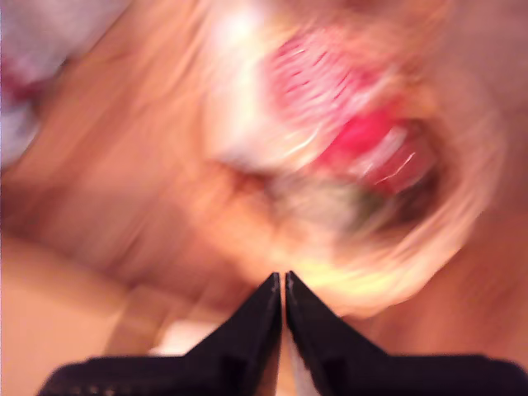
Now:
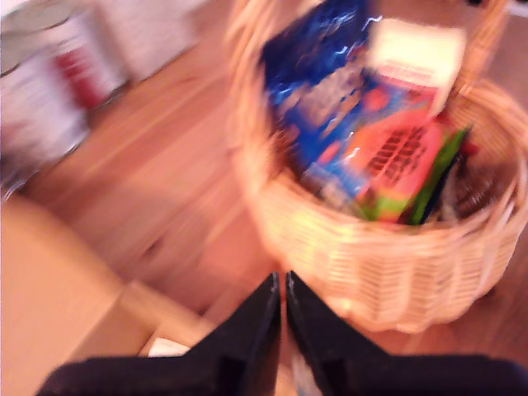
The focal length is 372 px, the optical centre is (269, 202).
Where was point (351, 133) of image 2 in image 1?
moved
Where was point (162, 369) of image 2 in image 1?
on the gripper
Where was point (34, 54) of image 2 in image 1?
out of view
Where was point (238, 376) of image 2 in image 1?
on the gripper
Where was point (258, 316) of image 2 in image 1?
on the gripper
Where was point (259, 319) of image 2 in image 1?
on the gripper
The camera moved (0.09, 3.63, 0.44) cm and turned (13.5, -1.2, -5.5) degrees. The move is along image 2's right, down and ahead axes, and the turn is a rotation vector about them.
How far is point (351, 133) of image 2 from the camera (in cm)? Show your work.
Match in image 1: it moved, so can't triangulate
Estimated depth ≈ 22.4 cm
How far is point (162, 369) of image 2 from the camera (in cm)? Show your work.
Match in image 1: it moves with the camera, so can't triangulate
Estimated depth ≈ 5.6 cm
